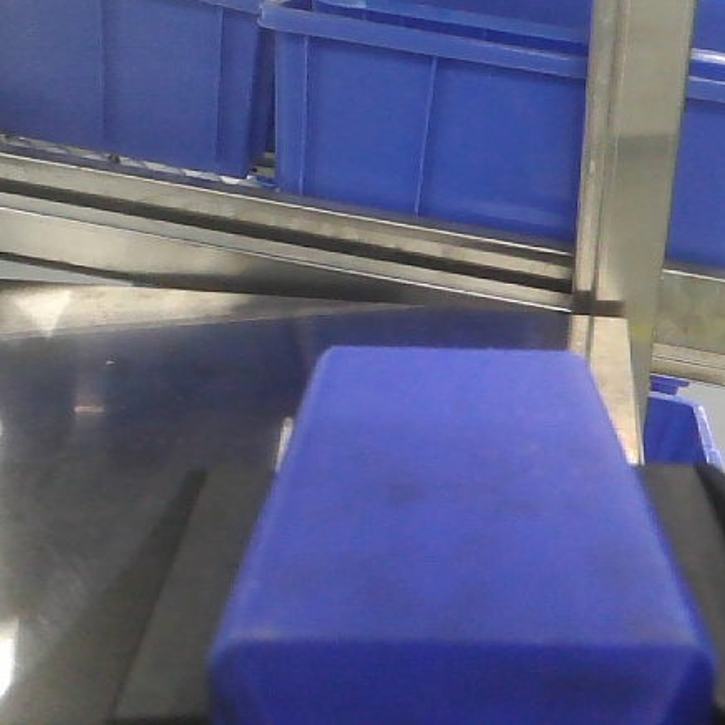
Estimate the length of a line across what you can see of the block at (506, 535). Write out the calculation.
Real size: about 4.1 cm
Edges: (253, 535), (662, 535)
Size in the image = 662 - 253 = 409 px
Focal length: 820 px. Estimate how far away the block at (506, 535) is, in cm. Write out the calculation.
Depth = focal length * real size / size in the image = 820 * 4.1 / 409 = 8.2 cm
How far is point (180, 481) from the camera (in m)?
0.437
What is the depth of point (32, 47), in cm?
68.9
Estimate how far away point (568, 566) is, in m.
0.078
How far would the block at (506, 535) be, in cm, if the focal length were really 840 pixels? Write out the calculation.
Depth = focal length * real size / size in the image = 840 * 4.1 / 409 = 8.4 cm
